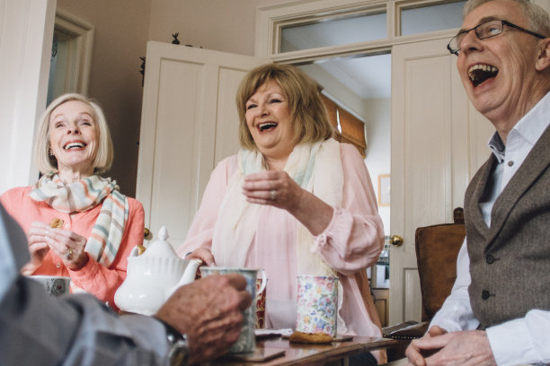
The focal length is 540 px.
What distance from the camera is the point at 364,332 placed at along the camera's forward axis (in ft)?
4.84

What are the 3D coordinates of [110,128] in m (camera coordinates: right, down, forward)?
(-1.27, -0.42, 4.16)

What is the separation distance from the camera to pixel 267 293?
5.06 ft

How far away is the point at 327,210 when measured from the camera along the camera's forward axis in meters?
1.43

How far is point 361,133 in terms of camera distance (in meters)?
8.15

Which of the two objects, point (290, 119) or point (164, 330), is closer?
point (164, 330)

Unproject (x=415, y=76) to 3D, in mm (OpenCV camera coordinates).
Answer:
(988, -748, 3762)

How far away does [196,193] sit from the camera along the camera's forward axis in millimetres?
3865

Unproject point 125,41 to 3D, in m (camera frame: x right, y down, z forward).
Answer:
(-1.22, -1.15, 4.36)

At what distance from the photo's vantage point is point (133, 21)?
4457 millimetres

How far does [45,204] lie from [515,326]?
1.59m

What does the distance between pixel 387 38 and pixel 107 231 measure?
8.96ft

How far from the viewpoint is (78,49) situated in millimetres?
3896

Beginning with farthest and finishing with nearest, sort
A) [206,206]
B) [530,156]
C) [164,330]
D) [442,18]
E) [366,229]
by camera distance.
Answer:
1. [442,18]
2. [206,206]
3. [366,229]
4. [530,156]
5. [164,330]

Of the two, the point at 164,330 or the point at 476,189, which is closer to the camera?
the point at 164,330

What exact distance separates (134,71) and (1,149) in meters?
2.26

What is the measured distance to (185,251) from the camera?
5.62ft

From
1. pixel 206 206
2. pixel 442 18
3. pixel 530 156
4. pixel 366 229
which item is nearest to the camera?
pixel 530 156

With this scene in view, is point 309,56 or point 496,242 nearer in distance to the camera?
point 496,242

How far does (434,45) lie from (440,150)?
74 centimetres

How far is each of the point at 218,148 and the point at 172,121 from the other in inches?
15.2

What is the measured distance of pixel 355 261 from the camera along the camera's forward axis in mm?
1467

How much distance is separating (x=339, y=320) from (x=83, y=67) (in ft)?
10.4
